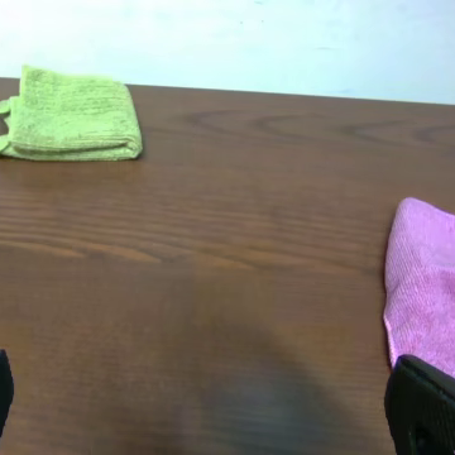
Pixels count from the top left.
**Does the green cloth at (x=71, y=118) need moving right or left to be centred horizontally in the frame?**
Right.

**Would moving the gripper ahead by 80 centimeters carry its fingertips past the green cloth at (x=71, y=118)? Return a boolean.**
True

